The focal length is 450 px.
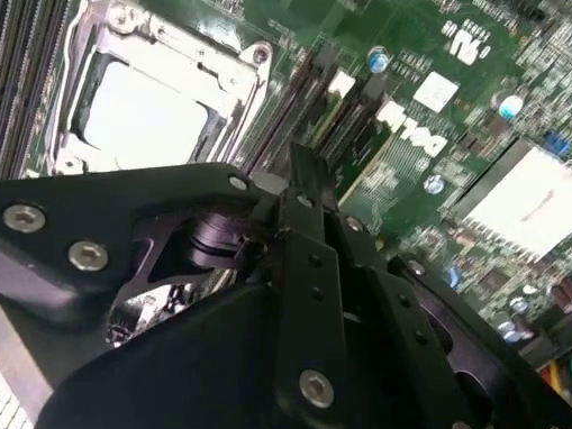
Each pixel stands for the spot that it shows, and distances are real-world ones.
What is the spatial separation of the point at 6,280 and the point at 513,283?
0.227 m

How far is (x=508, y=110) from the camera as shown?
0.554 ft

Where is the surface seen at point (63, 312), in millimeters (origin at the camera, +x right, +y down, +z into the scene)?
(-34, 15, 67)

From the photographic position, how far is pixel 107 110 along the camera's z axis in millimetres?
175

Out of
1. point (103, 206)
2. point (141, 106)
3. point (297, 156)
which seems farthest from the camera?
point (141, 106)

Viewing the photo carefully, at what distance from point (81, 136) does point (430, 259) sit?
0.171m

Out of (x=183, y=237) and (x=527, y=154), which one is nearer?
(x=183, y=237)

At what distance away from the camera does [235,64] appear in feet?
0.547

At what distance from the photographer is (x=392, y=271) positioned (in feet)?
0.397

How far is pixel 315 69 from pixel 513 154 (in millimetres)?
90

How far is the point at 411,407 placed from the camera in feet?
0.236

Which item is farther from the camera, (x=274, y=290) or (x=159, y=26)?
(x=159, y=26)

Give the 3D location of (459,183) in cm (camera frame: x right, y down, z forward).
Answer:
(7.6, -1.4, 19.7)

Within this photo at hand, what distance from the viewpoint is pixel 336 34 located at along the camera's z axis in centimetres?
16.3

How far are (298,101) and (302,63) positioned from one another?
0.015m

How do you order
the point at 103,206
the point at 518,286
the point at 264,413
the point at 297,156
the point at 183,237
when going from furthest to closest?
the point at 518,286, the point at 297,156, the point at 183,237, the point at 103,206, the point at 264,413

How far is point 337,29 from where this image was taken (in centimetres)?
16.2

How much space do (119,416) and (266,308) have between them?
0.113ft

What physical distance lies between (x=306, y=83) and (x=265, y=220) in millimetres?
78

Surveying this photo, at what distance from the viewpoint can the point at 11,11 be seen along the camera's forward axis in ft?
0.523

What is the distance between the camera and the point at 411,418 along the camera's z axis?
0.071 meters

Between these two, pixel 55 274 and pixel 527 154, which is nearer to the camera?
pixel 55 274

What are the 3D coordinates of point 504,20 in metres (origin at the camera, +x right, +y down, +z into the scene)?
(0.079, -0.070, 0.159)
